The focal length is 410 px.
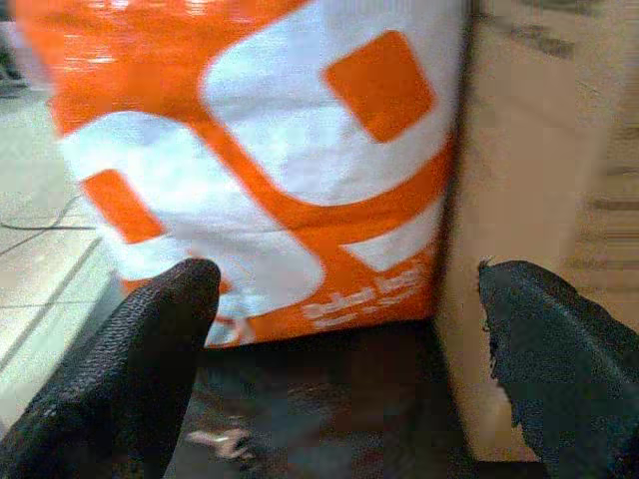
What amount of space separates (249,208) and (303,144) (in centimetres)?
5.7

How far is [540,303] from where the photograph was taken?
0.079 metres

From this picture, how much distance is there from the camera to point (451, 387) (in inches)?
12.31

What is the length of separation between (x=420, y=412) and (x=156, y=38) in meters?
0.301

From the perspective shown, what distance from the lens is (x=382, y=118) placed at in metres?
0.233

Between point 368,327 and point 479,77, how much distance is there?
227mm

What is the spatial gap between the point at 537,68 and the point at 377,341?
251 mm

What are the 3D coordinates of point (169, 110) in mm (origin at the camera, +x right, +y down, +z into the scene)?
(-87, -71, 233)

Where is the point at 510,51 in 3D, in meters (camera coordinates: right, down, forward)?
(0.091, -0.086, 0.190)

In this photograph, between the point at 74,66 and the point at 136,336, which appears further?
the point at 74,66

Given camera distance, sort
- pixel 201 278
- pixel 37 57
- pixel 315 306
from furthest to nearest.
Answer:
1. pixel 315 306
2. pixel 37 57
3. pixel 201 278

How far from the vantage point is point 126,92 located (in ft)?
0.760

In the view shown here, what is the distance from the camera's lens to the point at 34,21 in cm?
22.7

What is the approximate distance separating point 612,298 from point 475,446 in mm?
154

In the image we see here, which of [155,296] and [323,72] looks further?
[323,72]

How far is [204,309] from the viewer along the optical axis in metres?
0.092

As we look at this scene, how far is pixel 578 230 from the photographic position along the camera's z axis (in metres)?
0.151

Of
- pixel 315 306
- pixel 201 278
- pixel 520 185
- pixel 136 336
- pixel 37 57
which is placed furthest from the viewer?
pixel 315 306

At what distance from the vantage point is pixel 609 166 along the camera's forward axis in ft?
0.443

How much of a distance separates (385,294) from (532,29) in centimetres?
20.2

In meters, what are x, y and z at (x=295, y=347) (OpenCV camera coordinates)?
(-0.021, 0.102, 0.356)

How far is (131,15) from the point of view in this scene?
0.208 metres

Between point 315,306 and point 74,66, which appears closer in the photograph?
point 74,66
